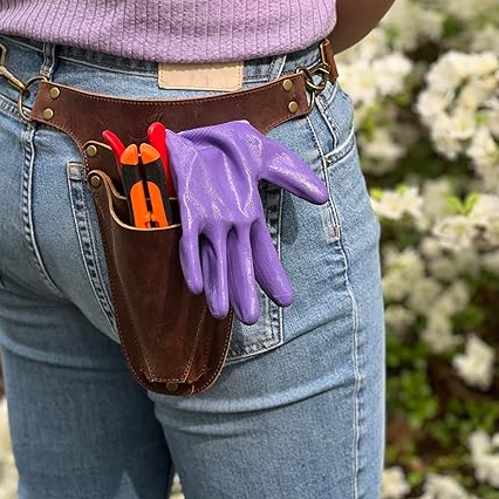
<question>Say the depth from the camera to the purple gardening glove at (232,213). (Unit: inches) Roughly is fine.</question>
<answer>around 62 inches</answer>
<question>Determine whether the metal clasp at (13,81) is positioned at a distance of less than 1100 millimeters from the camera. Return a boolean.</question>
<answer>false</answer>
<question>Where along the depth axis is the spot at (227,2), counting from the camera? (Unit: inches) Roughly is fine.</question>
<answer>around 63 inches</answer>
